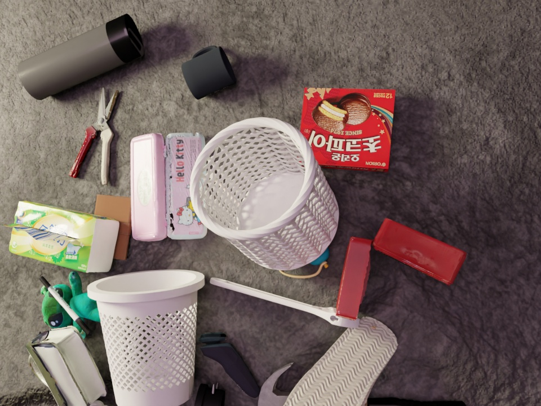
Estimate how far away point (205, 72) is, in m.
0.92
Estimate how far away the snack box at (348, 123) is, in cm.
89.0
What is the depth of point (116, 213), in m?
1.00
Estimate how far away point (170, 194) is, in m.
0.93
